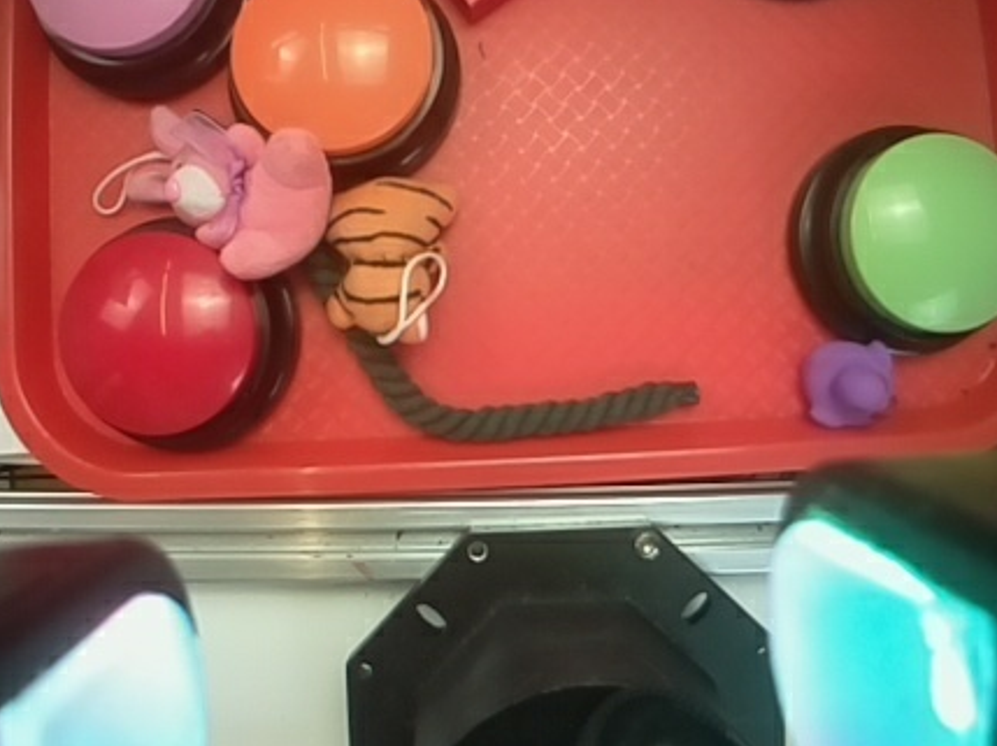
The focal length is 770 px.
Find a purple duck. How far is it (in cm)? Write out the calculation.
Location: (856, 382)
Edges: (802, 384), (893, 384)
Apparent size = 893 - 802 = 91 px
True size ≈ 3.3 cm
Depth = focal length × true size / apparent size = 770 × 3.3 / 91 = 27.9 cm
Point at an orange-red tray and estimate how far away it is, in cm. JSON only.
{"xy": [535, 117], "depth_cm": 30.6}
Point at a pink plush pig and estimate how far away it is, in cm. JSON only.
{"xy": [254, 191], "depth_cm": 26.1}
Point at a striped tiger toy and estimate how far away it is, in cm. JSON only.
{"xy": [386, 245], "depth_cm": 27.1}
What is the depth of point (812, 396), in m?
0.30
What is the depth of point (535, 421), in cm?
29.7
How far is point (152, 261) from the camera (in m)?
0.27
